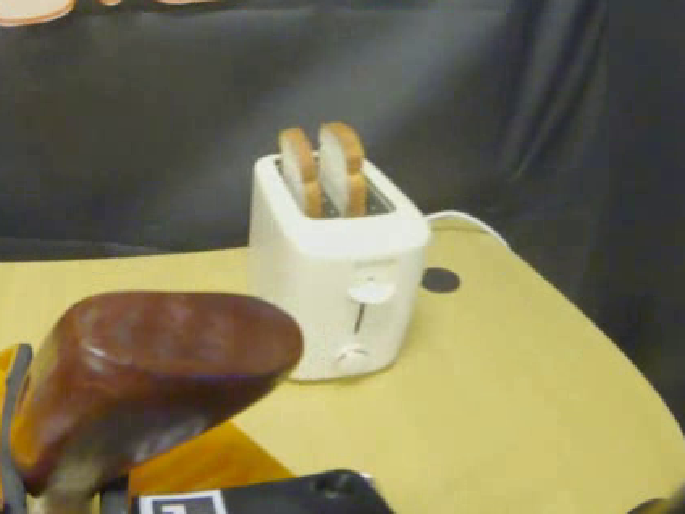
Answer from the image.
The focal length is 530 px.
Prompt: Hey, which is nearer the camera, point 49,304 or point 220,317?
Response: The nearer one is point 220,317.

Prompt: Is point 356,343 less than 60 centimetres away from where the picture was taken?
Response: yes

Prompt: How far from the camera would you say point 333,243 is? (Unit: cm)
Response: Its depth is about 41.1 centimetres.

Prompt: Depth ordering question: point 327,243 in front of point 142,482 relative to the camera?
Response: no

Prompt: Find the distance between point 126,133 and the camera. (Unit: cm)
Response: 62.8 centimetres.

Prompt: How far is point 356,343 located from point 142,482? (Unit: cm)
Response: About 37.5 centimetres apart.

